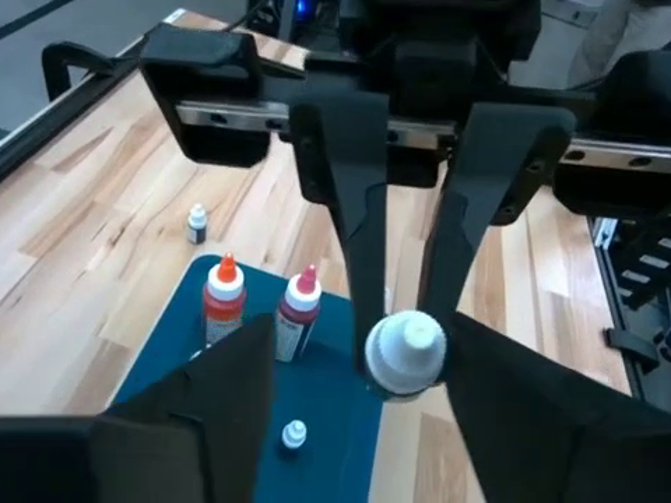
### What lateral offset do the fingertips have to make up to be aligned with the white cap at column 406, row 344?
Right: 0.8 centimeters

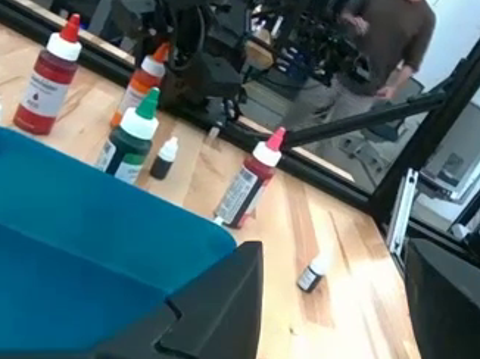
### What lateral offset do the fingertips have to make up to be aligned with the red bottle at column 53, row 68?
Left: 23.5 centimeters

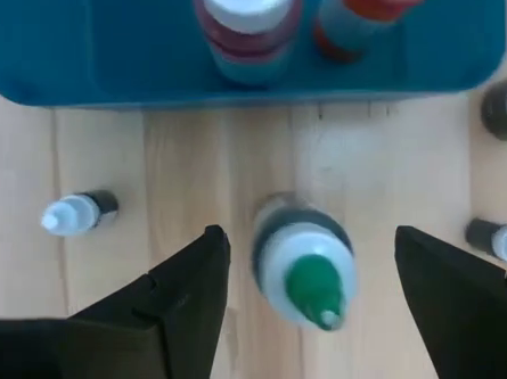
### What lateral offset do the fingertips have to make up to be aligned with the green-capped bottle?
Left: 0.4 centimeters

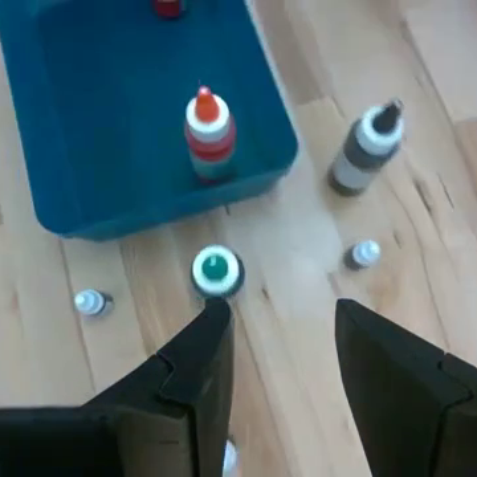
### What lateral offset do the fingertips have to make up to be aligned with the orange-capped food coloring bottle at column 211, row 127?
Left: 3.1 centimeters

